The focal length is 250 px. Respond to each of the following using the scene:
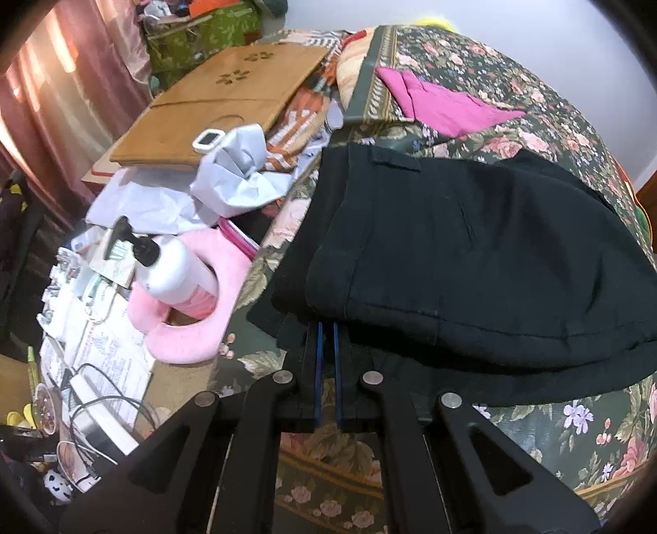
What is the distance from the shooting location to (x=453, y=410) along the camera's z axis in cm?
5.5

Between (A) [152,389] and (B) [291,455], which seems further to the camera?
(A) [152,389]

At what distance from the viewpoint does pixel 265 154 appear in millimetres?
328

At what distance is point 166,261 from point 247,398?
0.210 meters

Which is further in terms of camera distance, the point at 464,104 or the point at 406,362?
the point at 464,104

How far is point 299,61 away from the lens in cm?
44.7

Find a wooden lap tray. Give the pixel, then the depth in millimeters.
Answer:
(221,98), 369 millimeters

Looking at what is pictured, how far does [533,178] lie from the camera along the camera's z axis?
14.5 cm

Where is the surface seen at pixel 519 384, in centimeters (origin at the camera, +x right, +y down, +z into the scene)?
(9.8, 6.2, 9.3)

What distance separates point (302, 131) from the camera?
0.387 meters

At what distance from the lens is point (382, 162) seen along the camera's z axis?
197mm

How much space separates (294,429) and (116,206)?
54.9 centimetres

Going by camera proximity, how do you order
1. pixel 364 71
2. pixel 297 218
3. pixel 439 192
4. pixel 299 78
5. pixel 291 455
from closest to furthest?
pixel 291 455 → pixel 439 192 → pixel 297 218 → pixel 364 71 → pixel 299 78

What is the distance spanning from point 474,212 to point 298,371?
14.9 centimetres

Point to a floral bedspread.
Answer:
[575, 431]

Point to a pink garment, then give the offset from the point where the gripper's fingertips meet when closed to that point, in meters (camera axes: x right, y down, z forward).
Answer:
(444,107), offset (0.194, -0.302, 0.206)

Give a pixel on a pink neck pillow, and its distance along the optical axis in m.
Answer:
[192, 328], 0.280 m

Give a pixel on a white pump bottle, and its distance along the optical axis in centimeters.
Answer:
(172, 267), 21.8 centimeters

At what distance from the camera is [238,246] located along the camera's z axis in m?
0.297

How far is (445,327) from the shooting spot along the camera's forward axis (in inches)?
3.92

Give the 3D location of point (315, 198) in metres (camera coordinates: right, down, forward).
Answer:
(-0.010, -0.048, 0.178)
